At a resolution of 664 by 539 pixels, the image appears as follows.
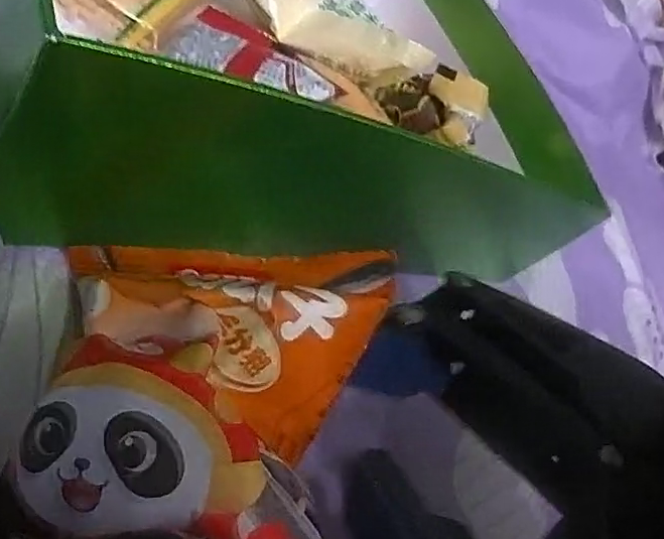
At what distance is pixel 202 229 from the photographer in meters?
0.17

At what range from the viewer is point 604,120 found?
0.71 m

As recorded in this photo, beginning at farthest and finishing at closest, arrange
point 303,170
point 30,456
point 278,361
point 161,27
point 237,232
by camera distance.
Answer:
point 161,27
point 237,232
point 303,170
point 278,361
point 30,456

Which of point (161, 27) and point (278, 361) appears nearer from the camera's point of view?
point (278, 361)

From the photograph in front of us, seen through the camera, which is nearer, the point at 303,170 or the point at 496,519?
the point at 303,170

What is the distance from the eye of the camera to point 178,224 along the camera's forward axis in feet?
0.53

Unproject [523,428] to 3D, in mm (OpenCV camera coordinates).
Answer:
(46, 35, 137)

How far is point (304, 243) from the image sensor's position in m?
0.20

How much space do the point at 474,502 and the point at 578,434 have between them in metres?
0.10

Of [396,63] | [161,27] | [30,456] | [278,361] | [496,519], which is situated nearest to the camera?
[30,456]

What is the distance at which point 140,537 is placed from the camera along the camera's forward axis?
9.2 centimetres

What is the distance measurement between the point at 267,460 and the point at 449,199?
12.6 centimetres

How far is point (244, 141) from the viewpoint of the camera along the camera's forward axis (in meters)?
0.14

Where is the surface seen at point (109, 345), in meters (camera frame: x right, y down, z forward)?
(-0.040, 0.014, 0.107)

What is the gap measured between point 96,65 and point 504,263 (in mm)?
232

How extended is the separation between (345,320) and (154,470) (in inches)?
2.05

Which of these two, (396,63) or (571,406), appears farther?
(396,63)

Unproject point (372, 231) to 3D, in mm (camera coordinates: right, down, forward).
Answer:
(14, -13, 208)

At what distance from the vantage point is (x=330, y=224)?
19.1cm

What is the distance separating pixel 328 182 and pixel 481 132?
0.645ft

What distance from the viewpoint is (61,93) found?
101mm

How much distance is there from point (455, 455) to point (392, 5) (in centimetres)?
27.9

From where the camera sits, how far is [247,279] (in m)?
0.13
